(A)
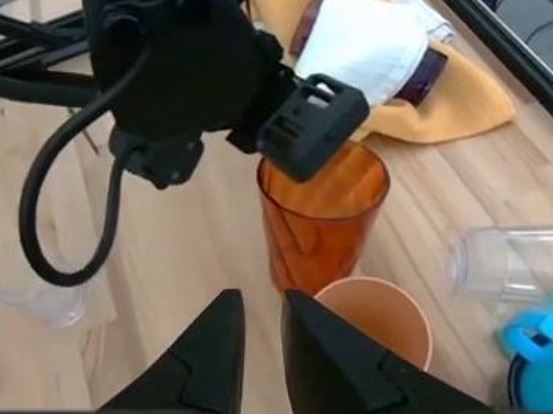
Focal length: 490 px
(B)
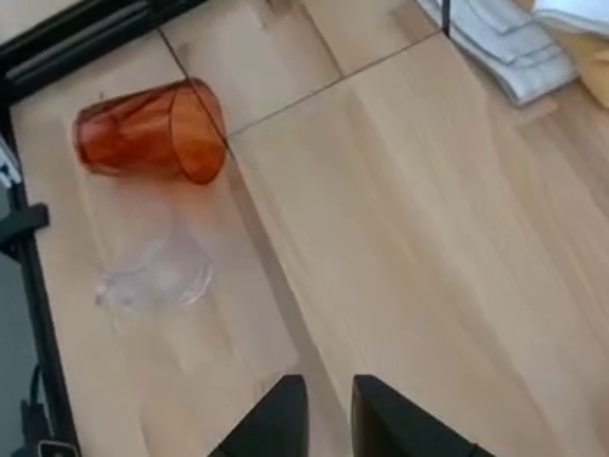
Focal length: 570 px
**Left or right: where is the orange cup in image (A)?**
Right.

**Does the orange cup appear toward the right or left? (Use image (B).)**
Left.

